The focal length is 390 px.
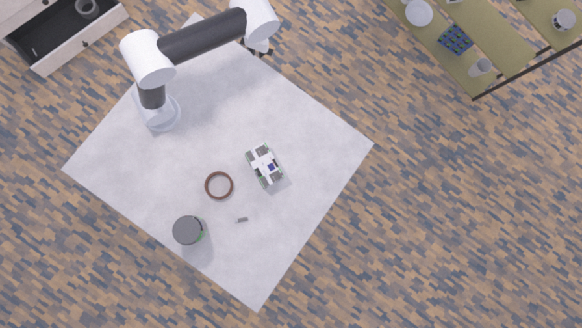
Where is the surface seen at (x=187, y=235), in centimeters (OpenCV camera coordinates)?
(-30.2, 21.0, 112.6)

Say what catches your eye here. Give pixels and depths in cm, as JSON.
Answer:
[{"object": "jar", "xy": [189, 230], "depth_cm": 112.9}, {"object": "box", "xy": [264, 165], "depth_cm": 125.7}]

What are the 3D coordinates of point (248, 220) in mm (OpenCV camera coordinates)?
(-143, 191, 1295)

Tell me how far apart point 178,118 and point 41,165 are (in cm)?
107.8

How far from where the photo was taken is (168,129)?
1.30 meters

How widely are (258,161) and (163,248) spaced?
0.95 metres

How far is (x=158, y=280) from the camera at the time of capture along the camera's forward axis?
189.9 cm

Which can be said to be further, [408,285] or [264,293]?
[408,285]

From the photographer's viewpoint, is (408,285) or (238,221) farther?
(408,285)

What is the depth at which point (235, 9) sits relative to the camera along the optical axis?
3.185 ft

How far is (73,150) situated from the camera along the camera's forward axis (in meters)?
1.94

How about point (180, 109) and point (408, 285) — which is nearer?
point (180, 109)

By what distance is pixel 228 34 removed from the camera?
0.97 m

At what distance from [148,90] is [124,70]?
1161 mm

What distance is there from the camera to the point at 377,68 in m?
2.16

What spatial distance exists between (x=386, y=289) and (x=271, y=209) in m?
1.02

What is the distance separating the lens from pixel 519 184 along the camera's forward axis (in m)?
2.15

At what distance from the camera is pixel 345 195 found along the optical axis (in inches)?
80.61
